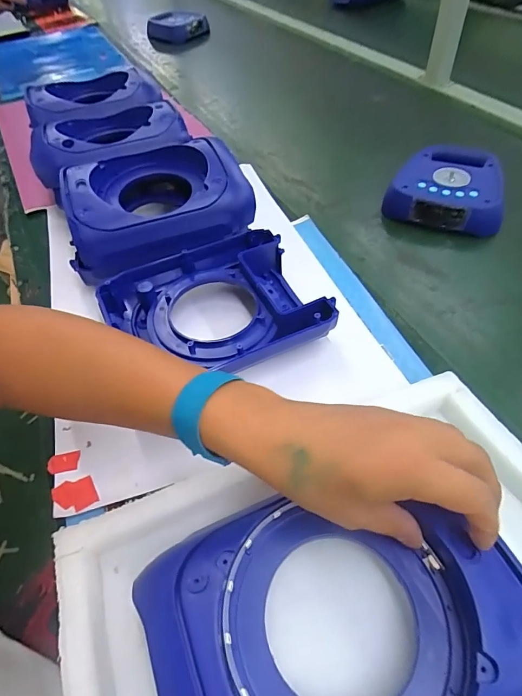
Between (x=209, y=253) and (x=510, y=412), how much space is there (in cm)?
37.3

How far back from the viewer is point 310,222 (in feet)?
1.927

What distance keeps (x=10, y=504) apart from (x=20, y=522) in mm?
67

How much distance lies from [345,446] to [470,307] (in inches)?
14.26

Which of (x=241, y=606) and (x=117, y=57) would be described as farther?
(x=117, y=57)

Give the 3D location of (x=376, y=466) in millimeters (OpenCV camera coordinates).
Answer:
(62, 64, 214)

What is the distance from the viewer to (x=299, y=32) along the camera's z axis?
1.404 metres

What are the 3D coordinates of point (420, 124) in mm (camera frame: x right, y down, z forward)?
(395, -554, 984)

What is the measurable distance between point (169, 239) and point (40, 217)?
30.9cm

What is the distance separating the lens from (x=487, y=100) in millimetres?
883

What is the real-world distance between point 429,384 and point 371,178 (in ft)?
2.971

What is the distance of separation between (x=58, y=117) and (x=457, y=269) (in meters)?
0.667

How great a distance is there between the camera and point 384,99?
1.001 metres

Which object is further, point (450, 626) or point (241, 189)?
point (241, 189)

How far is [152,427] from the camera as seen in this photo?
28.3cm

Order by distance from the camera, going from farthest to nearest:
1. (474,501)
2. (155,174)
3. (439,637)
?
1. (155,174)
2. (439,637)
3. (474,501)

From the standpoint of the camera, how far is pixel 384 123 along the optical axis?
1031mm

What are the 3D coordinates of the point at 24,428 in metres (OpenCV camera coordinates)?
(-0.740, 0.251, 1.240)

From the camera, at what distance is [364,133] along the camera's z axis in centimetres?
107.3

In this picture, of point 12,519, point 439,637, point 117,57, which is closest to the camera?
point 439,637

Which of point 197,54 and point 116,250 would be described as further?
point 197,54

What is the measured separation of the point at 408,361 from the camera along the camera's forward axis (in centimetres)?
43.0

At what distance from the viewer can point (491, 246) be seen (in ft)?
1.930
